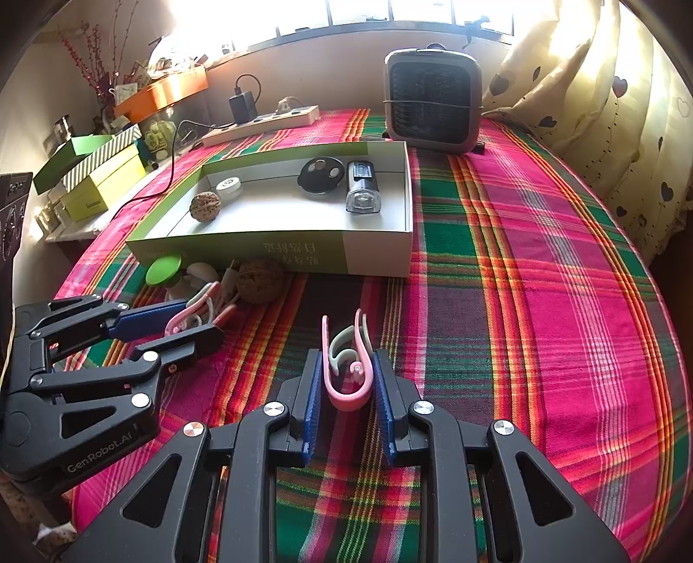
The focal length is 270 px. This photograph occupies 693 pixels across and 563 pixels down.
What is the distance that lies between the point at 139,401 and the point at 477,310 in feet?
0.559

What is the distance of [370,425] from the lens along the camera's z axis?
0.361 feet

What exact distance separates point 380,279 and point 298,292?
0.051 metres

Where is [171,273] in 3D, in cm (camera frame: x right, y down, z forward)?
(-11.4, -1.1, 15.0)

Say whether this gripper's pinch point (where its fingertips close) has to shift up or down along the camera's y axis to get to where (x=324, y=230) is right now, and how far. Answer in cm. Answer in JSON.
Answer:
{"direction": "up", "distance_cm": 6.9}

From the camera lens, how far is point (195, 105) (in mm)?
509

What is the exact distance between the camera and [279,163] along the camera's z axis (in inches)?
10.15

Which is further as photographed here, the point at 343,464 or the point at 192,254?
the point at 192,254

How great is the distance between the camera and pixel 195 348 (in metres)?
0.118

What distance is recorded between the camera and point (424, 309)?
146 mm

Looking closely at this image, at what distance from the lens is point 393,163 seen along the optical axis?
0.240 metres

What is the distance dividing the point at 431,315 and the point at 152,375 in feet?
0.470

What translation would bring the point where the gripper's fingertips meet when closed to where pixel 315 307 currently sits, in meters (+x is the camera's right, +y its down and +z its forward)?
(-0.018, -0.027, 0.027)

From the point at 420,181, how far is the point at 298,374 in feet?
0.678

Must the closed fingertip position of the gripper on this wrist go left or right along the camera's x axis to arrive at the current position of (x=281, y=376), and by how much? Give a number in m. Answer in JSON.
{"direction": "left", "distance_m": 0.034}

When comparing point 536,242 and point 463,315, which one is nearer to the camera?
point 463,315

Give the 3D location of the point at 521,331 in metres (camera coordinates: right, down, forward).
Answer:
(0.101, 0.023, 0.127)

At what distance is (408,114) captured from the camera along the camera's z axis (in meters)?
0.256

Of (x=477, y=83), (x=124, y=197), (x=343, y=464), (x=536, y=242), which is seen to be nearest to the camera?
(x=343, y=464)

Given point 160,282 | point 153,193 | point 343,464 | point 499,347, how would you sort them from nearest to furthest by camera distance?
point 343,464
point 499,347
point 160,282
point 153,193

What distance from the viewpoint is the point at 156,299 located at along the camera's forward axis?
17.9 cm

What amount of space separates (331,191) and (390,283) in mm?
120

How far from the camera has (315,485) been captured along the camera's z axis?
94 mm

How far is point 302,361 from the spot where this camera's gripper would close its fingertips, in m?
0.024

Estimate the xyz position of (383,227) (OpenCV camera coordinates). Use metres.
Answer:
(0.029, -0.047, 0.193)

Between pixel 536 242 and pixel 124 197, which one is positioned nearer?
pixel 536 242

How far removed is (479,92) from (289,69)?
50.5 centimetres
